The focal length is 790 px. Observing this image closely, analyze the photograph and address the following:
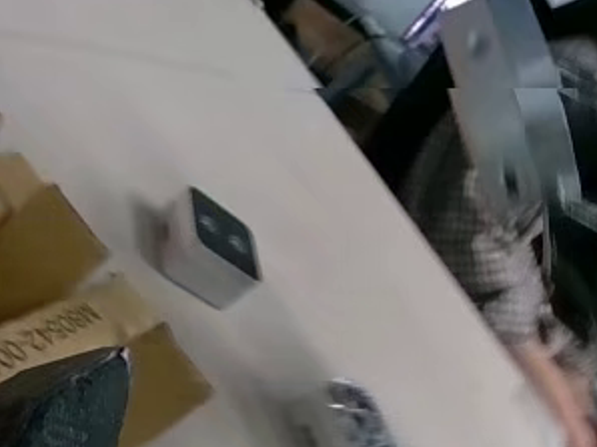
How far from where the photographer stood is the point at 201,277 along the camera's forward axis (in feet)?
1.073

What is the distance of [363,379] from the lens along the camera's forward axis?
1.301 ft

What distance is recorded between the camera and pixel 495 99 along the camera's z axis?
0.671 ft

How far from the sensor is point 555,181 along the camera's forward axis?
0.196 meters

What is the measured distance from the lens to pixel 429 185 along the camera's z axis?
36.98 inches

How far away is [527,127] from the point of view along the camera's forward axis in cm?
19.7

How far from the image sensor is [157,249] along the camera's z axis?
1.066 feet

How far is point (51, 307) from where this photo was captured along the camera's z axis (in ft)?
0.619

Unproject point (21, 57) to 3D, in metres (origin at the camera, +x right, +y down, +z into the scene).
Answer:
(-0.114, -0.068, 0.340)

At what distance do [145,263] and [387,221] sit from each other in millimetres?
403

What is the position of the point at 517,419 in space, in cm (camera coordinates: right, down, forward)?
(17.5, 15.7, 61.3)

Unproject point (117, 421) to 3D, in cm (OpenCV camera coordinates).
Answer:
(-2.3, 2.5, 9.9)

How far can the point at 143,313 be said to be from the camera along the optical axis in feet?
0.683
